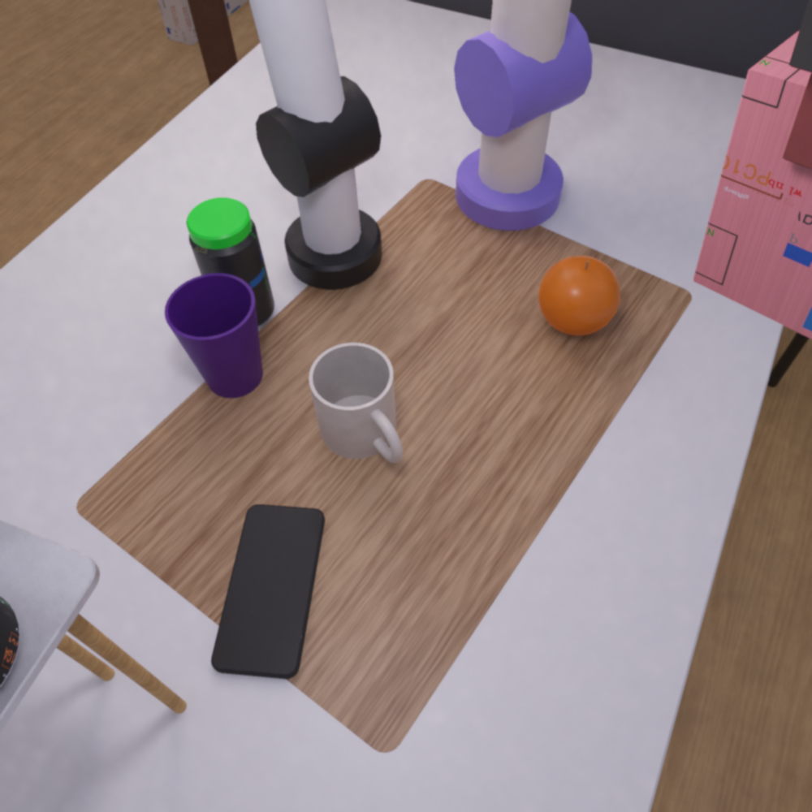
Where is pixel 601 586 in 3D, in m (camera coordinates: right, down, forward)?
(0.159, 0.147, 0.581)

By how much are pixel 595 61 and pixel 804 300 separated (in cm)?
81.1

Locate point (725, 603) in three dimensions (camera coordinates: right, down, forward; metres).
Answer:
(0.625, 0.387, 1.393)

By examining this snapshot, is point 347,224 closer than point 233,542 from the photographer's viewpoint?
No

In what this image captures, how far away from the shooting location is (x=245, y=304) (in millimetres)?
661

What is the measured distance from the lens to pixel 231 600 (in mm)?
572

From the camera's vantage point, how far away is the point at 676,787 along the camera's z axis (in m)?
1.22

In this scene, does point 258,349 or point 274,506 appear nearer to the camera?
point 274,506

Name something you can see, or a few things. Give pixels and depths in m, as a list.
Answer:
- mug (355,386): 0.678 m
- phone (269,593): 0.575 m

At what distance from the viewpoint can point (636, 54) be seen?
3.381ft

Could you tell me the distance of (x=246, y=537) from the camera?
602mm

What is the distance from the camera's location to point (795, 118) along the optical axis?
0.980 feet

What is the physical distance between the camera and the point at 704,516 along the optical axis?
61.5cm

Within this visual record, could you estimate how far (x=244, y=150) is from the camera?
3.020 feet

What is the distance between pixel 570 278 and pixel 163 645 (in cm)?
48.2

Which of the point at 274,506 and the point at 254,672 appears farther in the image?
the point at 274,506

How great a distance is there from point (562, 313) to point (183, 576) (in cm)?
42.0

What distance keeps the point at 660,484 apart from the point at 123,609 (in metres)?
0.47
